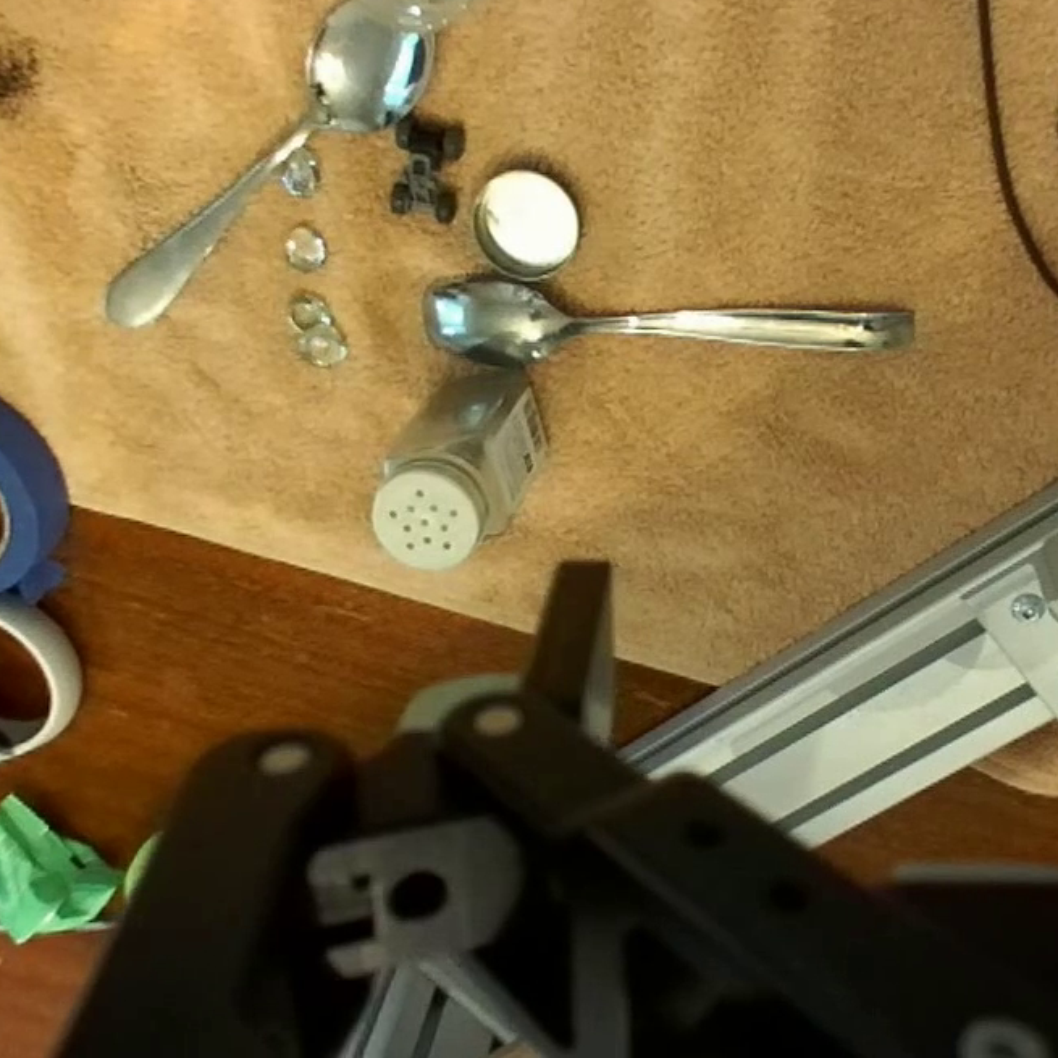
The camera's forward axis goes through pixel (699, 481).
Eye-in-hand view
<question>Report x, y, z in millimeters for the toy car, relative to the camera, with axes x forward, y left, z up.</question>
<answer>[465, 109, 123]</answer>
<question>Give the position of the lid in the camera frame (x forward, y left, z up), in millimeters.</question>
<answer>[481, 70, 106]</answer>
